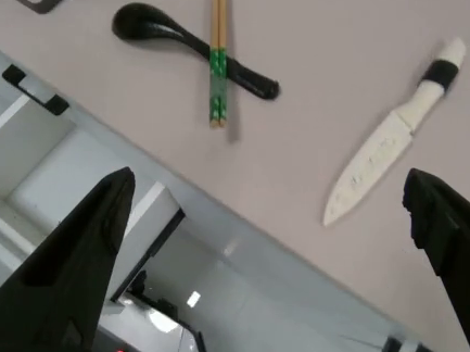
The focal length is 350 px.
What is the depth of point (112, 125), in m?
0.301
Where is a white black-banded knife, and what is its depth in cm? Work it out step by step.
Position in the image: (390, 140)
Edges: (381, 123), (407, 144)
Span in pixels = √((407 - 381)² + (144 - 123)²) = 33 px
Real span ≈ 2.8 cm
Distance from the camera = focal length × real span / span in pixels = 350 × 2.8 / 33 = 29.7 cm
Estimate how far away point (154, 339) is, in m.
0.771
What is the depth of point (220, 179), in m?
0.283
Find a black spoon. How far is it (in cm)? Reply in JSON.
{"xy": [143, 23], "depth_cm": 30.5}
